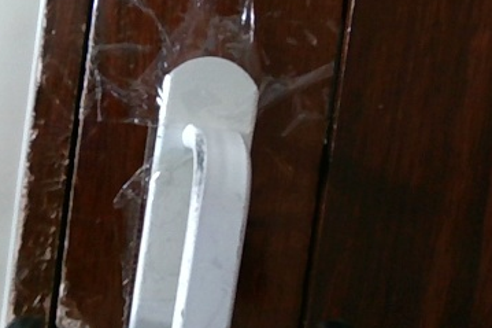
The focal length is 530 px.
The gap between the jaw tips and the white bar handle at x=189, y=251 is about 3.5 cm.
